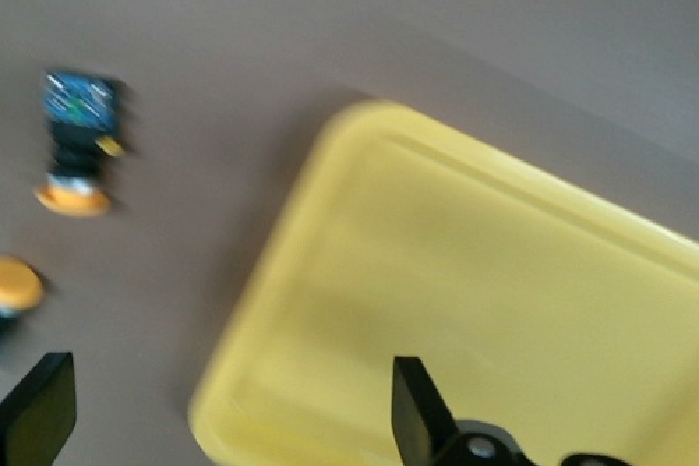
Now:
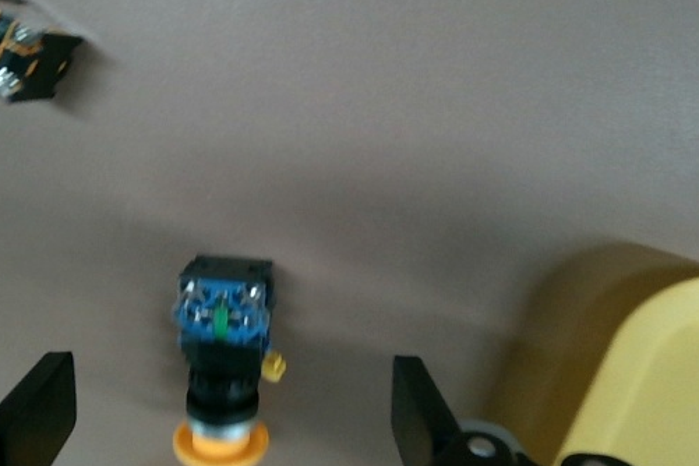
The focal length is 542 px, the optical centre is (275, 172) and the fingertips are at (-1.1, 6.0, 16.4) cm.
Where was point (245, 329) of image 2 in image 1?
[95, 117]
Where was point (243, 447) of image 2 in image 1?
[89, 201]
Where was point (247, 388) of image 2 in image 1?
[92, 159]
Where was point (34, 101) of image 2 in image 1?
out of view
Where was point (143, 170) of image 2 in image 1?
[32, 4]
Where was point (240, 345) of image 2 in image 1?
[90, 127]
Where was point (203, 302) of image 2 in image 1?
[65, 94]
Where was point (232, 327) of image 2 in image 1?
[85, 113]
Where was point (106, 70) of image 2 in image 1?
out of view
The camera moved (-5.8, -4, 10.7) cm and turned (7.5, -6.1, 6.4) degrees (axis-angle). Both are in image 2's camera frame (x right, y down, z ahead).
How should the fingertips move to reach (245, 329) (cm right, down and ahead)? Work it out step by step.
In image 1: (95, 117)
Lens distortion: small
Without the rotation = (95, 117) rotated by (-7.5, 6.1, -6.4) degrees = (157, 205)
Disparity in y = 205 - 329 = -124 px
Pixels from centre = 205 - 172 = 33 px
Depth = (focal length × move down - pixels from centre × move ahead) / disparity = (542 × (-4) - 33 × 10.7) / (-124) = (-2168 - 353.1) / (-124) = -2521.1 / (-124) = 20.3 cm
Right of the camera = (x - centre x) × depth / focal length = (245 - 275) × 20.3 / 542 = -1.1 cm
Down from the camera = (y - centre y) × depth / focal length = (329 - 172) × 20.3 / 542 = 5.9 cm
From the fingertips = (right, down, depth) - fingertips = (-1.1, 5.9, 20.3) - (-1.1, 6.0, 16.4) = (0.0, -0.1, 3.9) cm
Between the fingers? no
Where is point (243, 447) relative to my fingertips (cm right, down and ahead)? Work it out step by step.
In image 1: (89, 201)
Lens distortion: small
Without the rotation = (89, 201) rotated by (-7.5, 6.1, -6.4) degrees = (157, 288)
Disparity in y = 288 - 447 = -159 px
Pixels from centre = 288 - 172 = 116 px
Depth = (focal length × move down - pixels from centre × move ahead) / disparity = (542 × (-4) - 116 × 10.7) / (-159) = (-2168 - 1241.2) / (-159) = -3409.2 / (-159) = 21.4 cm
Right of the camera = (x - centre x) × depth / focal length = (243 - 275) × 21.4 / 542 = -1.3 cm
Down from the camera = (y - centre y) × depth / focal length = (447 - 172) × 21.4 / 542 = 10.9 cm
From the fingertips = (right, down, depth) - fingertips = (-1.3, 10.9, 21.4) - (-1.1, 6.0, 16.4) = (-0.2, 4.9, 5.0) cm
Between the fingers? no
